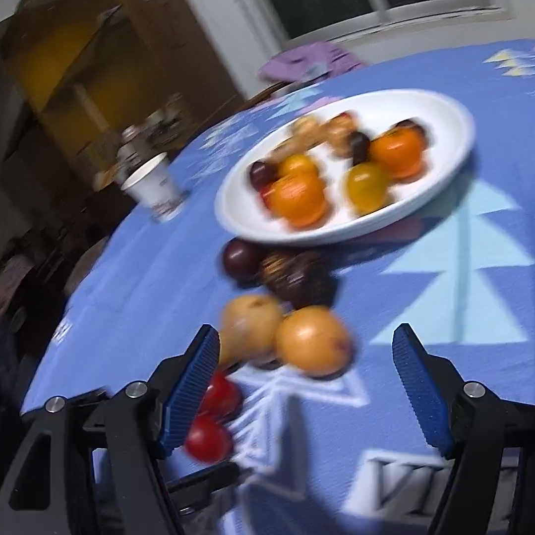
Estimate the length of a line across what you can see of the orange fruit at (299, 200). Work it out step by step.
True size: about 4.3 cm
Endpoints: (271, 207), (324, 195)
Apparent size = sqrt((324 - 271)^2 + (207 - 195)^2) = 54 px
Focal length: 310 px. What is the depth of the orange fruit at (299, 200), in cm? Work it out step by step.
Depth = focal length * true size / apparent size = 310 * 4.3 / 54 = 24.7 cm
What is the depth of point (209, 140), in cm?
63.5
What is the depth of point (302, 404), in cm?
16.0
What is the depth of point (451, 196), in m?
0.222
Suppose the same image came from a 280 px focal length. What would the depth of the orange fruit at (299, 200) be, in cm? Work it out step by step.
Depth = focal length * true size / apparent size = 280 * 4.3 / 54 = 22.3 cm
